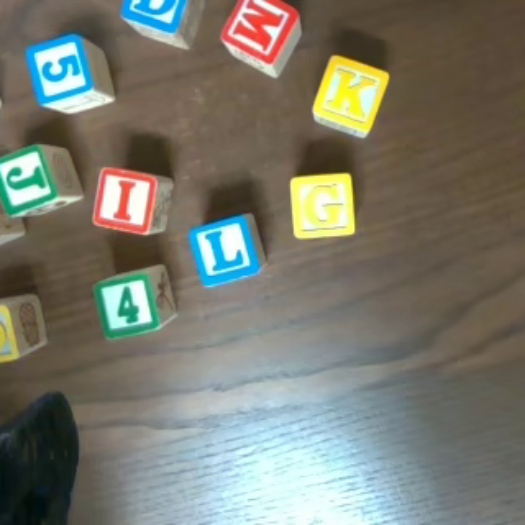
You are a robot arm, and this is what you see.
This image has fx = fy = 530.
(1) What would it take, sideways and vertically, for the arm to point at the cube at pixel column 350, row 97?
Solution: right: 1.0in, then up: 0.8in
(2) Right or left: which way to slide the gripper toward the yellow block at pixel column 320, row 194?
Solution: right
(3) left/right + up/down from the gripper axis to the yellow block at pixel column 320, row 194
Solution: right: 0.5in, then down: 0.9in
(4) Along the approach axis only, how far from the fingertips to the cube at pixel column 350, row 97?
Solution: approximately 7.5in
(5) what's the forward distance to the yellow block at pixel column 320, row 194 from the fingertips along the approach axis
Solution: approximately 6.9in
